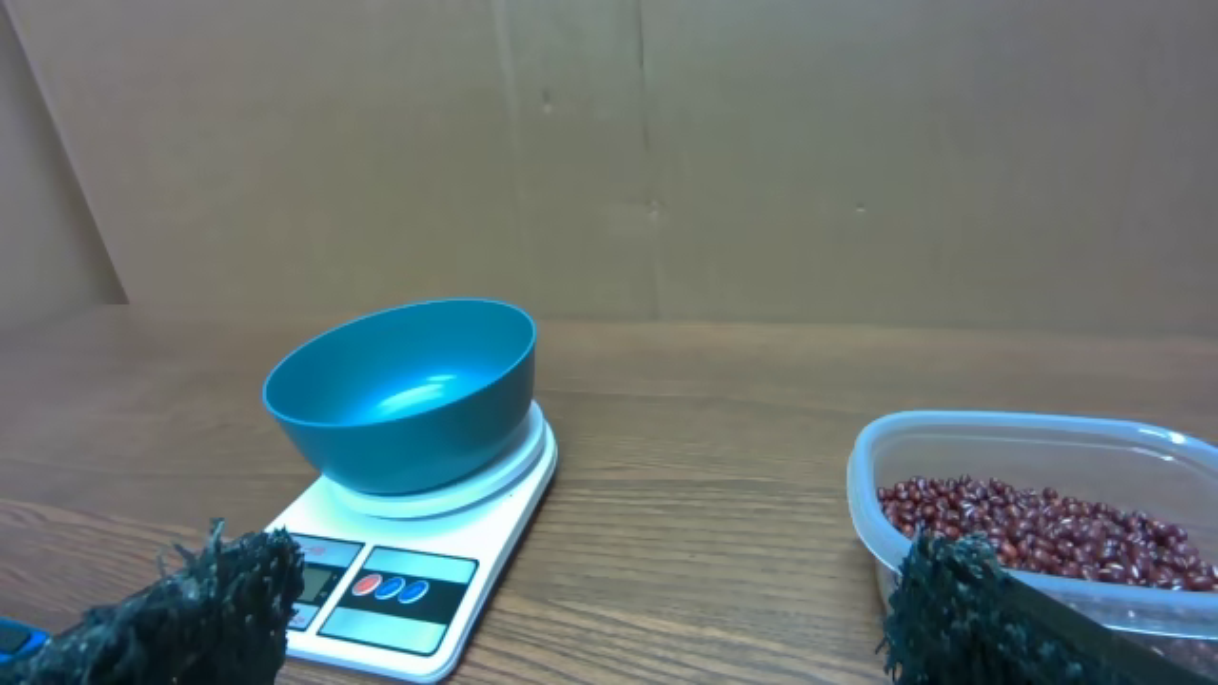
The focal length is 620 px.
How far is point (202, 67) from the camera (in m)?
0.70
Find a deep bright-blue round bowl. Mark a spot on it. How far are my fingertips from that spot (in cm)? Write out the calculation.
Where the fingertips would meet: at (603, 567), depth ≈ 9.5 cm
Deep bright-blue round bowl: at (400, 396), depth ≈ 45.4 cm
Ahead = object depth - fingertip depth = 45.4 - 9.5 = 35.9 cm
Right of the fingertips ≈ -14.9 cm
Down from the fingertips ≈ 0.7 cm
Total distance = √(ahead² + right² + down²) = √(35.9² + (-14.9)² + 0.7²) = 38.9 cm
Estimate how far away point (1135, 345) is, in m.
0.50
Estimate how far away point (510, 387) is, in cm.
35.0
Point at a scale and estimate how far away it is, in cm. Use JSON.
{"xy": [408, 554], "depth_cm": 34.0}
